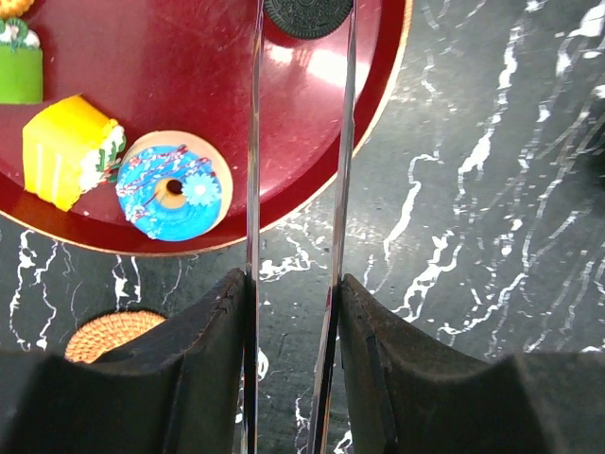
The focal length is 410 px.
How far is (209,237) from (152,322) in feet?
0.293

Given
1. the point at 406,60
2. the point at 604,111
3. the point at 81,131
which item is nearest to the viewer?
the point at 81,131

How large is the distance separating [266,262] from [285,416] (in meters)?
0.152

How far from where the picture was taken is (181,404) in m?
0.063

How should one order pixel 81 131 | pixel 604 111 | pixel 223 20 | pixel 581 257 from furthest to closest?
pixel 581 257, pixel 604 111, pixel 223 20, pixel 81 131

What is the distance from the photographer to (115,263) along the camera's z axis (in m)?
0.290

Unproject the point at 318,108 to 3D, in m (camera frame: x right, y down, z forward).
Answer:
(0.010, -0.076, 0.264)

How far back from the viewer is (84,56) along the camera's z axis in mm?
240

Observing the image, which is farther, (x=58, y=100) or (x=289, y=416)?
(x=289, y=416)

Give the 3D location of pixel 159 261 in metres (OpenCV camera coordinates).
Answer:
(-0.103, 0.025, 0.293)

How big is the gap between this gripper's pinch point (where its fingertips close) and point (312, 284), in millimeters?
167

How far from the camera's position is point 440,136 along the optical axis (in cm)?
28.5

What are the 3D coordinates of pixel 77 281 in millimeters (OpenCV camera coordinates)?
(-162, 39, 292)

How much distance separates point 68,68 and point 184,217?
0.367 feet

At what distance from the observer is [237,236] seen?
0.876 feet

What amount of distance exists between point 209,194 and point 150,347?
0.168 m

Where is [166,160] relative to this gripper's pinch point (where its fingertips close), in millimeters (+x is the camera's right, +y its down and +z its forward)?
(-73, -57, 84)

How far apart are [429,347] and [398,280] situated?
248 mm

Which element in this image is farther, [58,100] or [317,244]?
[317,244]

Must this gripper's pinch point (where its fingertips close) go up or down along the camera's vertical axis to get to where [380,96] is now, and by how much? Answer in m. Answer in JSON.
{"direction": "up", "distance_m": 0.096}

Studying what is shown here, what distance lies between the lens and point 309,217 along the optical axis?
0.966ft

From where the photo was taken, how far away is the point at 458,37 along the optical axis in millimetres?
263

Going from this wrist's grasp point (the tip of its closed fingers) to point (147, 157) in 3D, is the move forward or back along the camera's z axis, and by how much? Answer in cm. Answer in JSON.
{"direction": "forward", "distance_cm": 8.3}

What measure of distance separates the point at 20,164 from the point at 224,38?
152 mm

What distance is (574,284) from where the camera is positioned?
0.343 m

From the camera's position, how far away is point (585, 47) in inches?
10.81

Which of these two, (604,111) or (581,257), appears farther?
(581,257)
